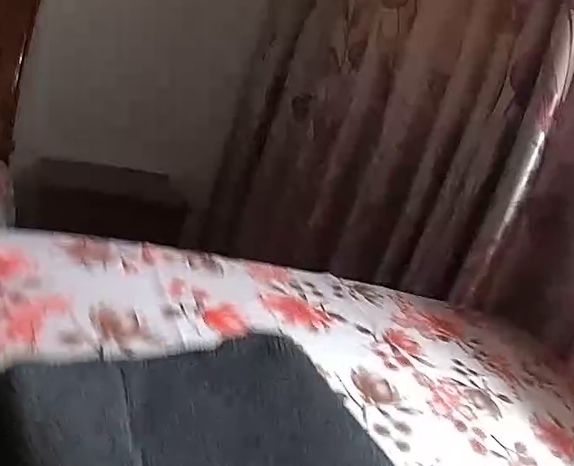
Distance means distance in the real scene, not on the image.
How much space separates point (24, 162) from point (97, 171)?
0.929 ft

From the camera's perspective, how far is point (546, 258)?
785 millimetres

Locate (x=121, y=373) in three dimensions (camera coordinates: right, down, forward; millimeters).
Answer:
(-76, 64, 222)

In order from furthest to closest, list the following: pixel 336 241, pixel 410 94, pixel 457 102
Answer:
pixel 336 241, pixel 410 94, pixel 457 102

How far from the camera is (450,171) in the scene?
2.761 feet

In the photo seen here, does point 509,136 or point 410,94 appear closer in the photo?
point 509,136

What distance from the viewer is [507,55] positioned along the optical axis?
0.755 meters

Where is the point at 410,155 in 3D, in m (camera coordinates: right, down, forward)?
(0.241, -0.160, 0.987)

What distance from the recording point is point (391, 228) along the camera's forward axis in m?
0.999

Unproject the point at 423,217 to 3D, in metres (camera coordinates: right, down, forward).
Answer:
(0.244, -0.037, 0.906)

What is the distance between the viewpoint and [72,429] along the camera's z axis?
0.169m

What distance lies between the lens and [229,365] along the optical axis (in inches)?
10.36

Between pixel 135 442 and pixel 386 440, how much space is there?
0.227 m

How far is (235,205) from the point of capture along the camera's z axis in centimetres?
168.6

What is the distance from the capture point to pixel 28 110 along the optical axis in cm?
160.9

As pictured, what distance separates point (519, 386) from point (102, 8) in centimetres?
166.4

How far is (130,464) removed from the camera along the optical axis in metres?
0.163

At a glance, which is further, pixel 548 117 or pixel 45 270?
pixel 548 117

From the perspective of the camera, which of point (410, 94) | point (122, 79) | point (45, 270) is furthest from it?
point (122, 79)

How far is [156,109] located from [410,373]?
154.4cm

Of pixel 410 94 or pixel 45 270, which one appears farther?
pixel 410 94

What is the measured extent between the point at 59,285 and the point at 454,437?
35.6 centimetres

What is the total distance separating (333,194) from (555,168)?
54.7cm
